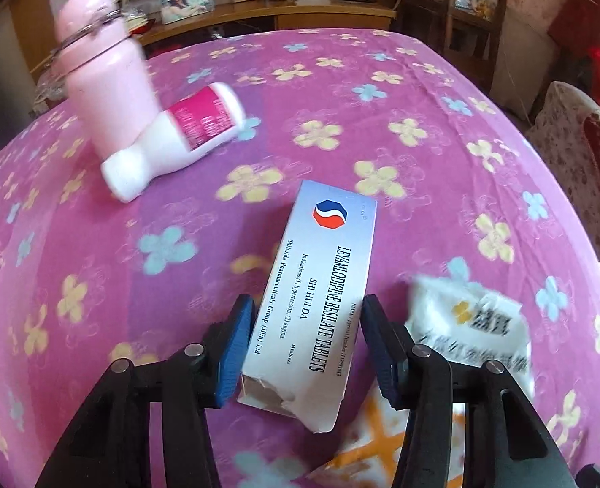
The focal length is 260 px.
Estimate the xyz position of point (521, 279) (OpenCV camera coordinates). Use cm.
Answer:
(15.6, 2.6, 13.2)

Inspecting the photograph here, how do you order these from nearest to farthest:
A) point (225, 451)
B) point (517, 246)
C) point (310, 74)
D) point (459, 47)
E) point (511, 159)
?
point (225, 451) → point (517, 246) → point (511, 159) → point (310, 74) → point (459, 47)

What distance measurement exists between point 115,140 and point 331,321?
0.194 metres

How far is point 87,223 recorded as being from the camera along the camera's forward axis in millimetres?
165

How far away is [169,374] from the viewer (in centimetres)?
6.4

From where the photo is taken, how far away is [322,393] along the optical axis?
94mm

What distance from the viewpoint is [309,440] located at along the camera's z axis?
0.099 metres

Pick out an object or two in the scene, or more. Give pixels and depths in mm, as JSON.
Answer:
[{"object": "white wrapper", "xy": [471, 327], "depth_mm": 107}, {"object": "white-and-pink bottle", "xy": [176, 141], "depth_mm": 154}]

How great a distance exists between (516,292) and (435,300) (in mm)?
79

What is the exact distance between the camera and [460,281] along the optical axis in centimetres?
13.6

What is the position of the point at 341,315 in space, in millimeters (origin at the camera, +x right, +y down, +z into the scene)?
(18, 31, 110)

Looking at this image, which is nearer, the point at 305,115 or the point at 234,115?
the point at 234,115

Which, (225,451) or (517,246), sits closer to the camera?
(225,451)

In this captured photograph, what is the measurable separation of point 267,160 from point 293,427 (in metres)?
0.173

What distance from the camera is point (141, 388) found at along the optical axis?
6.2 cm

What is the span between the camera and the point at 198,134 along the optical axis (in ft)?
0.525

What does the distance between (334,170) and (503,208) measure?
0.143 metres

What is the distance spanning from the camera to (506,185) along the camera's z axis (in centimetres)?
17.5
